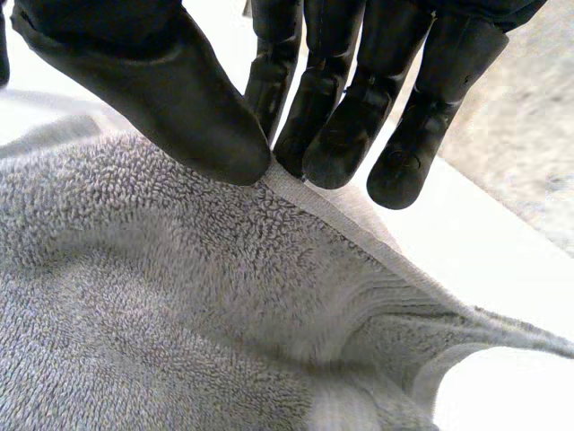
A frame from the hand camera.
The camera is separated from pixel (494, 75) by 55.3 centimeters.
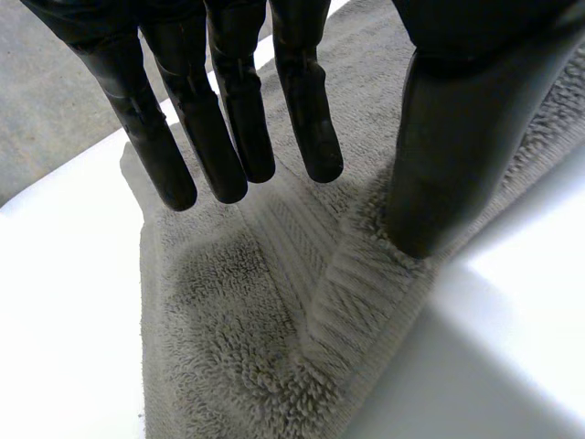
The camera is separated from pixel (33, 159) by 58.5 centimeters.
